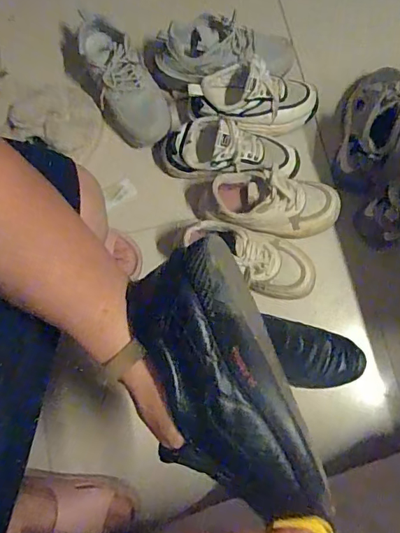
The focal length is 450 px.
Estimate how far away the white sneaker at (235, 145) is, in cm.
81.6
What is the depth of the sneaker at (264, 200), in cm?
80.4
